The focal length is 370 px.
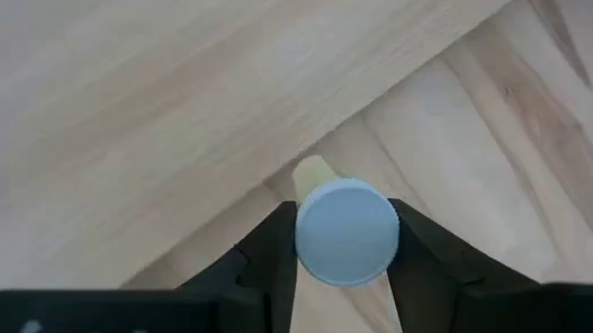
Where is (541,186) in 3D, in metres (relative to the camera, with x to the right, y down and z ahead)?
(0.155, 0.012, 0.228)

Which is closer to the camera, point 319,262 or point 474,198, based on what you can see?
point 319,262

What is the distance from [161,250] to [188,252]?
0.155ft

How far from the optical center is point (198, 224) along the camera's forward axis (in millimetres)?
180

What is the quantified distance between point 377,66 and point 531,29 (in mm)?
119

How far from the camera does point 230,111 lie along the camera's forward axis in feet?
0.575

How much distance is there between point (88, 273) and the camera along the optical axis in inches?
7.16

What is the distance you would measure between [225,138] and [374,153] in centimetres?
9.4

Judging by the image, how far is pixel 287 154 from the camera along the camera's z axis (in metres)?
0.178

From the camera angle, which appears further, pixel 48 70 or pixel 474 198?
pixel 474 198

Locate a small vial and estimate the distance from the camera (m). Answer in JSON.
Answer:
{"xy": [346, 230], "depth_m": 0.091}

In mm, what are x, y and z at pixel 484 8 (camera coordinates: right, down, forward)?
(91, -77, 172)

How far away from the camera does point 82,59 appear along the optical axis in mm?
172

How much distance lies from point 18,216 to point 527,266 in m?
0.290

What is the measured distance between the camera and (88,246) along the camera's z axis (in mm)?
181

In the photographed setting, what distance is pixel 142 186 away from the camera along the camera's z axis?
0.178 meters

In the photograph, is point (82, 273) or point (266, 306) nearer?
point (266, 306)

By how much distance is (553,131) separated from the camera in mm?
224
